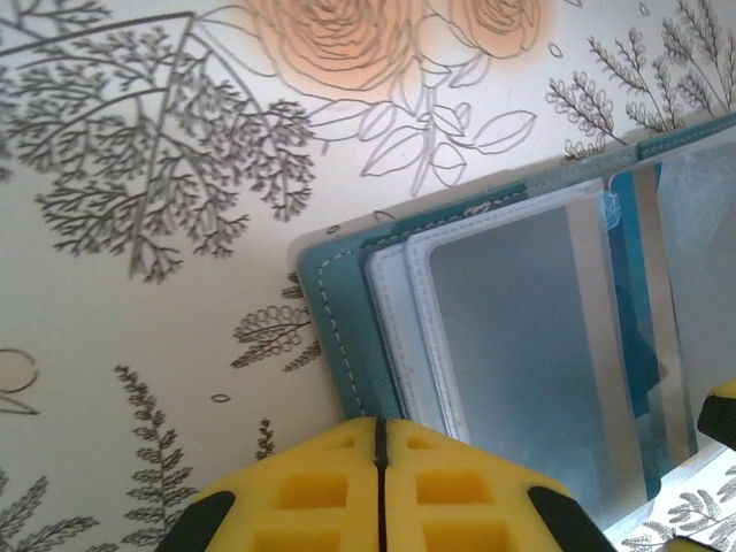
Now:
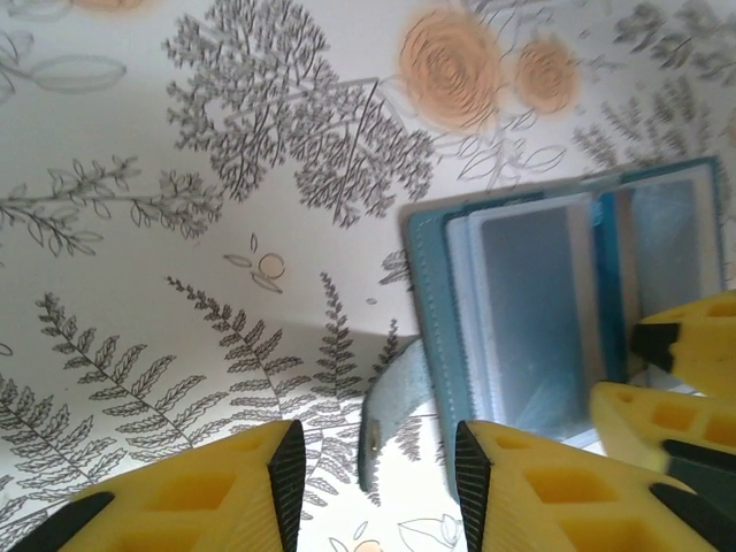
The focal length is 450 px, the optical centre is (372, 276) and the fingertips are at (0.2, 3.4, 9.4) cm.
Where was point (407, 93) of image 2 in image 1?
[255, 36]
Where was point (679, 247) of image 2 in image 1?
[722, 242]
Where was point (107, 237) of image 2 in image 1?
out of view
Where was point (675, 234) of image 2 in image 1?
[718, 222]
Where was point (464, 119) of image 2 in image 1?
[363, 75]
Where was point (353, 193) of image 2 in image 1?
[165, 221]
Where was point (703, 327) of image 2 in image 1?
out of view
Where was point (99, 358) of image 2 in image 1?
out of view
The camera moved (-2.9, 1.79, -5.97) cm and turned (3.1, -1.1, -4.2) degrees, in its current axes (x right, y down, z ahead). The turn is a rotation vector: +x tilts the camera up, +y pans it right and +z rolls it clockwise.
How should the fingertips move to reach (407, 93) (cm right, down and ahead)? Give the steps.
Same point in image 1: (255, 36)
Lens distortion: small
Corrected for the turn = (255, 36) rotated by (-3.1, 1.1, 4.2) degrees = (284, 60)
Parallax in x = 284 - 407 = -123 px
Pixels from centre = 284 - 372 = -88 px
Depth = (focal length * move right - pixels from centre * move ahead) / parallax = (450 * (-2.9) - (-88) * (-5.97)) / (-123) = (-1305 - 525.36) / (-123) = -1830.36 / (-123) = 14.9 cm
Right of the camera = (x - centre x) * depth / focal length = (407 - 372) * 14.9 / 450 = 1.2 cm
Down from the camera = (y - centre y) * depth / focal length = (93 - 276) * 14.9 / 450 = -6.1 cm
From the fingertips = (right, down, depth) - fingertips = (1.2, -6.1, 14.9) - (0.2, 3.4, 9.4) = (1.0, -9.5, 5.5) cm
If I closed now, would that point be between the fingertips? no
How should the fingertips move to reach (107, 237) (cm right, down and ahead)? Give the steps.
Same point in image 1: out of view, so can't triangulate
Depth ≈ 11.5 cm
Right of the camera = (x - centre x) * depth / focal length = (107 - 372) * 11.5 / 450 = -6.8 cm
Down from the camera = (y - centre y) * depth / focal length = (237 - 276) * 11.5 / 450 = -1.0 cm
From the fingertips = (right, down, depth) - fingertips = (-6.8, -1.0, 11.5) - (0.2, 3.4, 9.4) = (-7.0, -4.4, 2.1) cm
If I closed now, would that point be between the fingertips? no
